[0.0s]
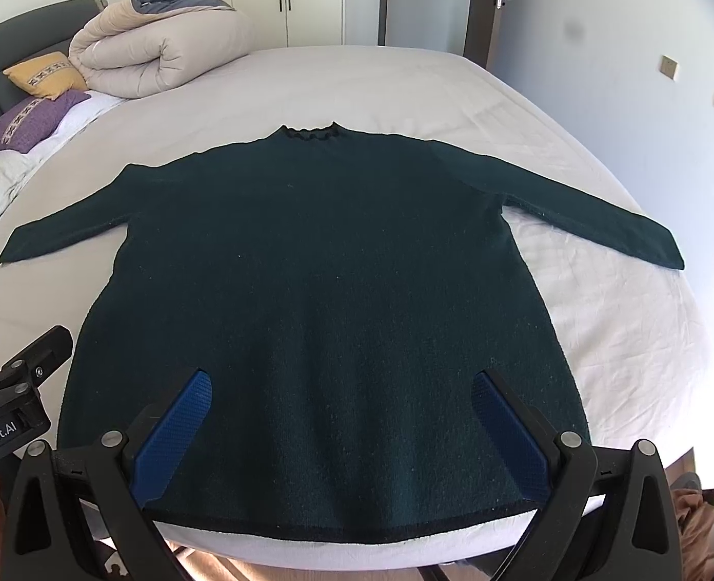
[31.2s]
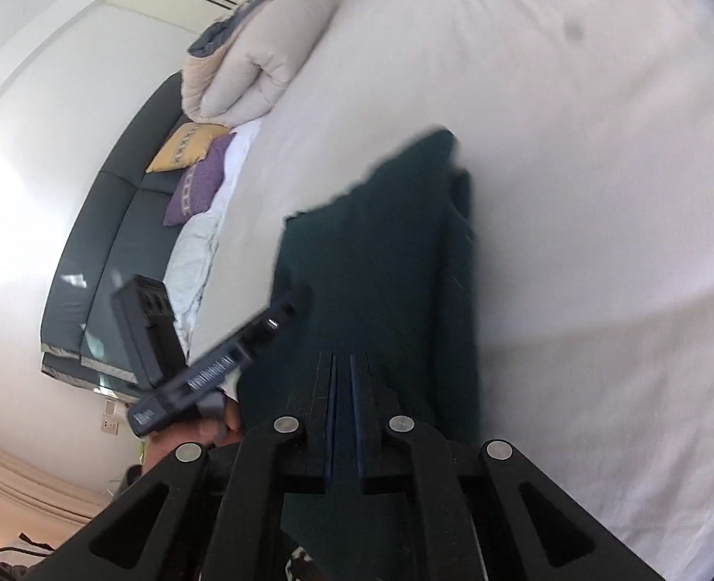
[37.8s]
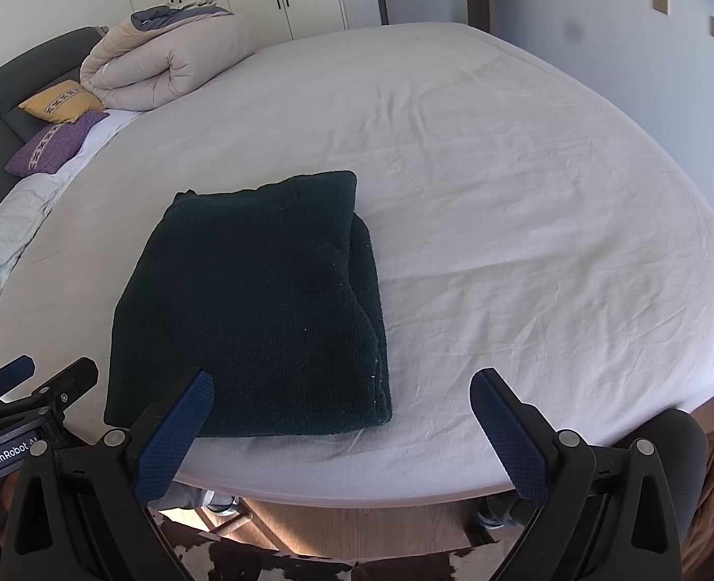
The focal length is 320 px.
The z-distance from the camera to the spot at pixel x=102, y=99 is 33.6 in.
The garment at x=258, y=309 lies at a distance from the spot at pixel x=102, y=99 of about 56.8 in.
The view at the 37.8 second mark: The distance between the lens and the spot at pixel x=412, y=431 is 8.6 in.
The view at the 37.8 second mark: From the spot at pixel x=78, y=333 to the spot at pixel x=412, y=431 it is 17.6 in.
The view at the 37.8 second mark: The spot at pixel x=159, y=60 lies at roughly 29.3 in from the camera.
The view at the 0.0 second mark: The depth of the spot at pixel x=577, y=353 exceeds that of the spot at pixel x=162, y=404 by 9.1 in.
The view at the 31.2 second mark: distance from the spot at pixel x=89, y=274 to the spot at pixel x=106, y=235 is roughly 9.4 in
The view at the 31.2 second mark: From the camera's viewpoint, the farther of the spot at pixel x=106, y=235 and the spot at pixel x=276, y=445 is the spot at pixel x=106, y=235.
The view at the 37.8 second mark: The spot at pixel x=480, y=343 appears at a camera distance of 10.1 in.
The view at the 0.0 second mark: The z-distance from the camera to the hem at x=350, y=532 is 8.0 in.
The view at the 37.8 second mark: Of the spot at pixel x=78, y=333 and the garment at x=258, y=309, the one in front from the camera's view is the garment at x=258, y=309.
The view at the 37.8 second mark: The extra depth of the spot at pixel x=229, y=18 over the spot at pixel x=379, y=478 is 25.7 in.
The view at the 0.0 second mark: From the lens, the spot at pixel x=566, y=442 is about 2.8 in away.
